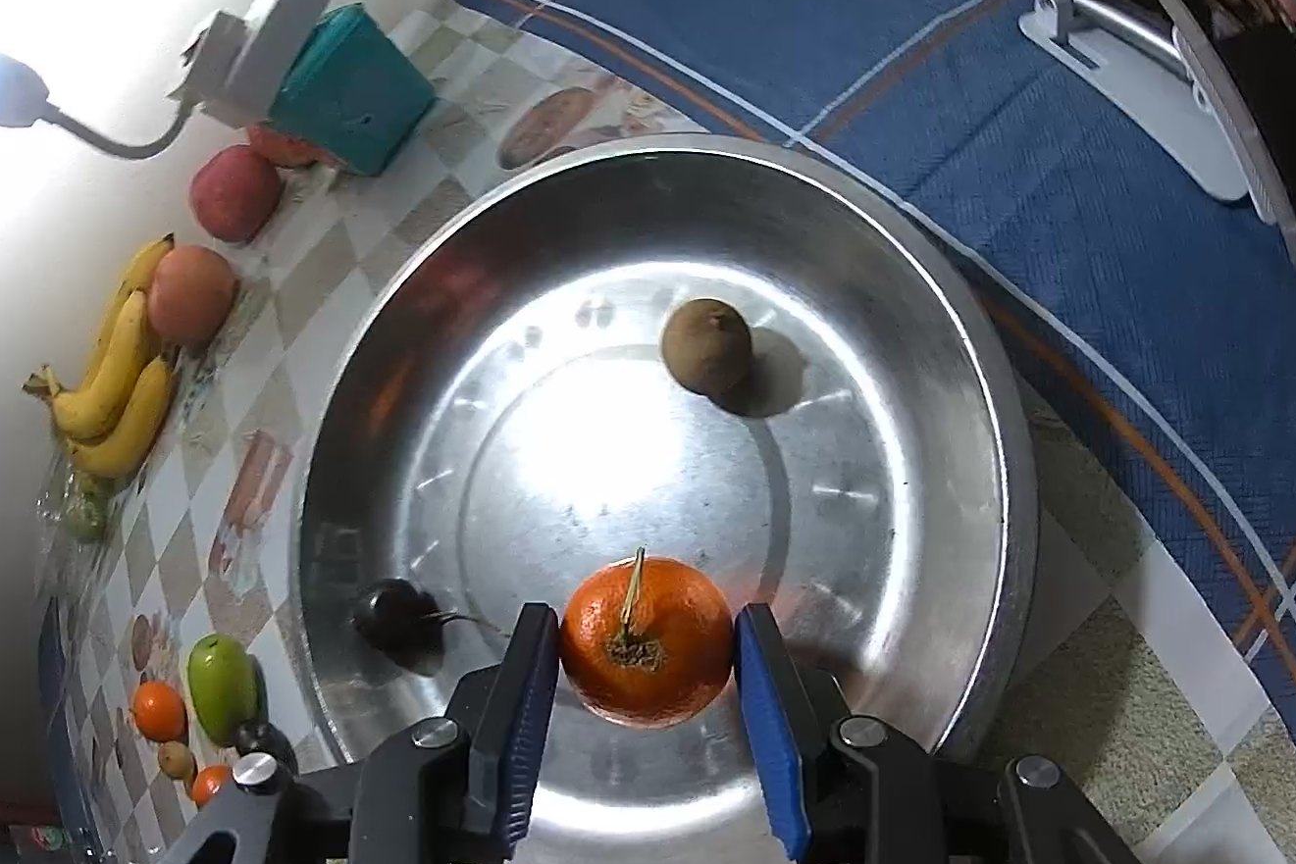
Question: Project the centers of the kiwi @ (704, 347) and the green fruit @ (220, 675) onto the image's horizontal axis. Which end of the resulting interval, right or left, comes from the kiwi? Format: JSON
Answer: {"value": "right"}

Question: If a robot correctly reported which side of the kiwi the green fruit @ (220, 675) is on, what did it report, left or right? Format: JSON
Answer: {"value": "left"}

